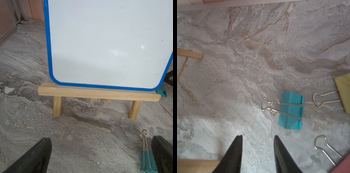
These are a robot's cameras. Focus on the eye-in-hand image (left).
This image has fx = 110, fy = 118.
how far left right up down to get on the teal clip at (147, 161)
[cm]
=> Shift 8.4 cm right and 12.6 cm down.
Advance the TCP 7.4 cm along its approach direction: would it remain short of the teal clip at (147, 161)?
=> no
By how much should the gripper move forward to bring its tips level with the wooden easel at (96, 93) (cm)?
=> It's 9.3 cm.
